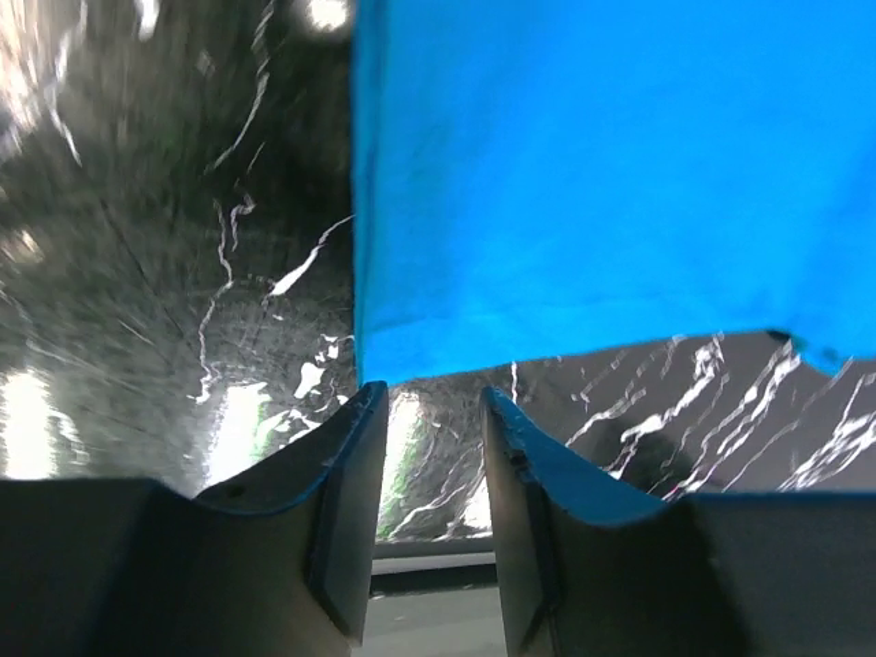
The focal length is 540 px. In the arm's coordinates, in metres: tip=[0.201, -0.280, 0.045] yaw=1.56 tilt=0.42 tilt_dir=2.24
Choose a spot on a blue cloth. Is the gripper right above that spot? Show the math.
Blue cloth: pixel (589, 174)
Spot straight below the gripper: (404, 343)
Gap right in the picture ≈ 0.057 m
Gap up in the picture ≈ 0.051 m
Picture right, in the arm's axes = (cos(yaw), sin(yaw)) = (cos(1.56), sin(1.56)) = (0.011, 1.000)
Picture up, in the arm's axes = (-sin(yaw), cos(yaw)) = (-1.000, 0.011)
Move = gap right * picture right + gap up * picture up = 0.057 * (0.011, 1.000) + 0.051 * (-1.000, 0.011) = (-0.050, 0.058) m
Target = tip + move = (0.201, -0.280) + (-0.050, 0.058) = (0.151, -0.222) m
Length of the move = sqrt((-0.050)^2 + 0.058^2) = 0.077 m
Lined up (within 0.02 m)? 0.077 >= 0.02, so no
